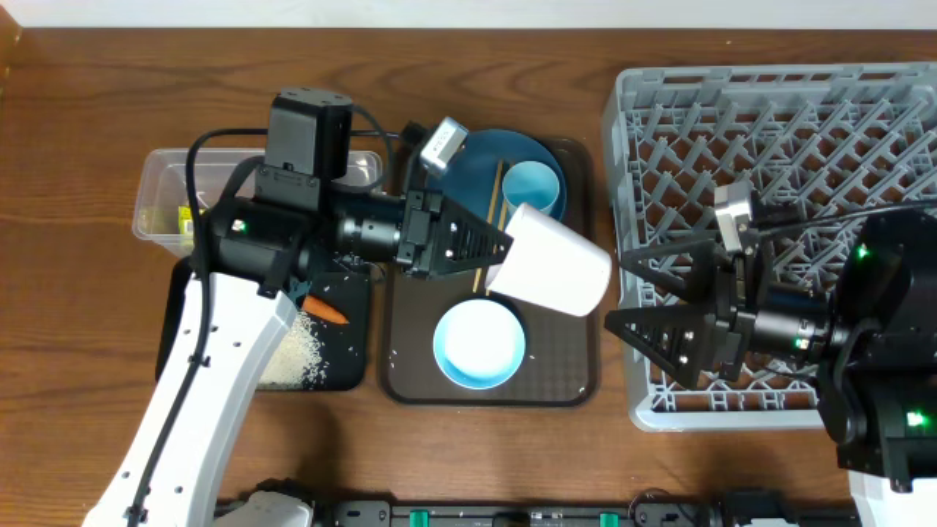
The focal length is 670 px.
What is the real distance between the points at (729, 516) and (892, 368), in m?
0.29
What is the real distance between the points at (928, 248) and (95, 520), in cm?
53.6
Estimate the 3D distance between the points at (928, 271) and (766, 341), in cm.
11.9
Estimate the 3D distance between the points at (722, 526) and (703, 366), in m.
0.32
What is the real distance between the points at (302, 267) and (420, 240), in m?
0.11
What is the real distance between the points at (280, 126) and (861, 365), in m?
0.44
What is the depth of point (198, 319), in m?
0.43
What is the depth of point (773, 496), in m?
0.70
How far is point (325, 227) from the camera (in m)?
0.49
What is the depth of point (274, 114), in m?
0.48
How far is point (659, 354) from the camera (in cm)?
49.4
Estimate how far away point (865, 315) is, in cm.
45.7
